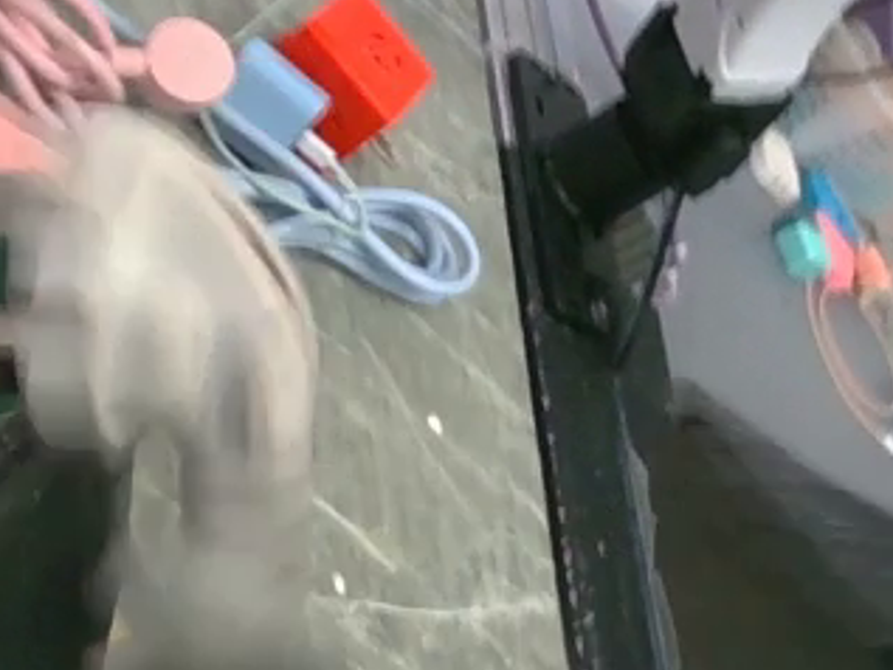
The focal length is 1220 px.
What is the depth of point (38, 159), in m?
0.30
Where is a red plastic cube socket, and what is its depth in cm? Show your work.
Pixel: (353, 52)
Edges: (309, 20), (393, 122)
Size in the image = √((393 − 309)² + (122 − 20)²) = 132 px
True size ≈ 5.8 cm
Distance = focal length × true size ÷ size in the image = 1220 × 5.8 ÷ 132 = 53.6 cm
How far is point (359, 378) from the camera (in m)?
0.53
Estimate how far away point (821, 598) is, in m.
0.08
